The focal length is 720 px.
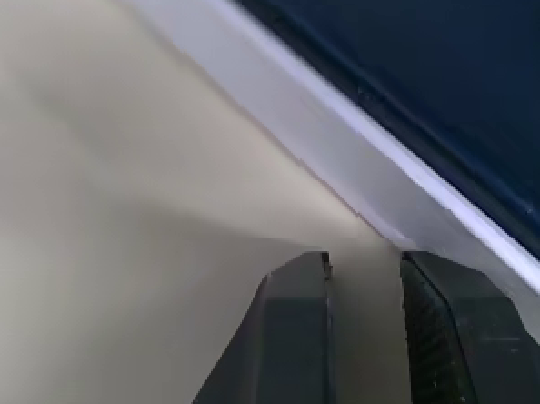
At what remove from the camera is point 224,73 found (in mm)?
107

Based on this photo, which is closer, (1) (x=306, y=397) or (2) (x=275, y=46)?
(1) (x=306, y=397)

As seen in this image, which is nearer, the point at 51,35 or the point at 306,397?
the point at 306,397

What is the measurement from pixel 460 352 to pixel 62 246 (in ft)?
0.183

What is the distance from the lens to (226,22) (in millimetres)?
98

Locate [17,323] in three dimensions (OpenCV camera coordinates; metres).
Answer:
(-0.033, 0.016, 0.094)

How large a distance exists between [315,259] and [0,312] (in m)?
0.042

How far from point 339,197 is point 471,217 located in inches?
0.95

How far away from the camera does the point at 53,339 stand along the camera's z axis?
0.306ft

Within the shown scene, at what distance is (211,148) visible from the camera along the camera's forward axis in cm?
10.8

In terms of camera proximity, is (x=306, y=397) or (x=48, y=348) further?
(x=48, y=348)

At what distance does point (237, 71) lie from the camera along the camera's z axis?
0.104 metres

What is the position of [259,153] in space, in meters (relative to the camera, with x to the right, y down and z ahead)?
(-0.002, -0.007, 0.109)

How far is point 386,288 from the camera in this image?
0.324 feet

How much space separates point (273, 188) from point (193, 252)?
1.6 centimetres

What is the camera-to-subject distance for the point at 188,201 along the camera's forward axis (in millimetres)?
103

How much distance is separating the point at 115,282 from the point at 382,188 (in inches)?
1.49

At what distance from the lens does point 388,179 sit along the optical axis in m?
0.093

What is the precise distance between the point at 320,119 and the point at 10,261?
4.6 cm

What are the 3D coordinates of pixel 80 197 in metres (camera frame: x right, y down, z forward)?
(-0.026, -0.001, 0.101)

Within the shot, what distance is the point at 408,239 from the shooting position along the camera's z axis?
0.328ft
